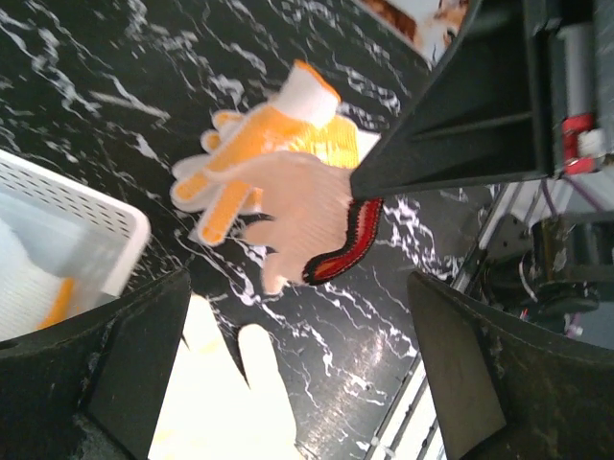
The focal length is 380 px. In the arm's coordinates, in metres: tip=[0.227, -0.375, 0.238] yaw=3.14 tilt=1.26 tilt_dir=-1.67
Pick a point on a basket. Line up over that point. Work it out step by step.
Basket: pixel (80, 234)
Where the gripper would land: (227, 338)
Error right in the image ≈ -0.141 m
Error up in the image ≈ 0.086 m
Image right, in the arm's axes = (cos(yaw), sin(yaw)) = (cos(3.14), sin(3.14)) = (-1.000, 0.002)
Image up, in the arm's axes = (-sin(yaw), cos(yaw)) = (-0.002, -1.000)
Move = error right × image right + error up × image up = -0.141 × (-1.000, 0.002) + 0.086 × (-0.002, -1.000) = (0.141, -0.086) m
New position = tip + move = (0.227, -0.375) + (0.141, -0.086) = (0.368, -0.461) m
Length of the move = √(0.141² + (-0.086)²) = 0.165 m
Lined up before moving (within 0.02 m)? 0.165 ≥ 0.02, so no
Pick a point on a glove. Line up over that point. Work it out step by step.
Glove: pixel (218, 416)
Where the gripper would land: (227, 338)
Error right in the image ≈ -0.004 m
Error up in the image ≈ -0.066 m
Image right, in the arm's axes = (cos(yaw), sin(yaw)) = (cos(3.14), sin(3.14)) = (-1.000, 0.002)
Image up, in the arm's axes = (-sin(yaw), cos(yaw)) = (-0.002, -1.000)
Move = error right × image right + error up × image up = -0.004 × (-1.000, 0.002) + (-0.066) × (-0.002, -1.000) = (0.004, 0.066) m
New position = tip + move = (0.227, -0.375) + (0.004, 0.066) = (0.231, -0.309) m
Length of the move = √(0.004² + 0.066²) = 0.066 m
Lined up before moving (within 0.02 m)? 0.066 ≥ 0.02, so no
